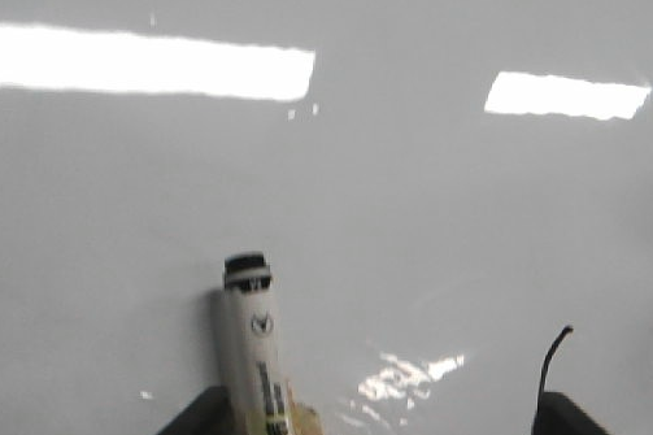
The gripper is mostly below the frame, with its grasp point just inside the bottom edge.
Please tell me the depth of the marker as seen from the camera.

Around 7.7 in.

Determine whether the marker is positioned to the right of the gripper in the frame.

no

